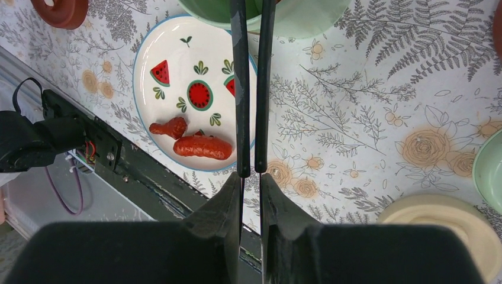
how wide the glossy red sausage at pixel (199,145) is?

Maybe 2.8 centimetres.

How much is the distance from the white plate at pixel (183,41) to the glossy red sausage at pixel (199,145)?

Best guess: 13.5 centimetres.

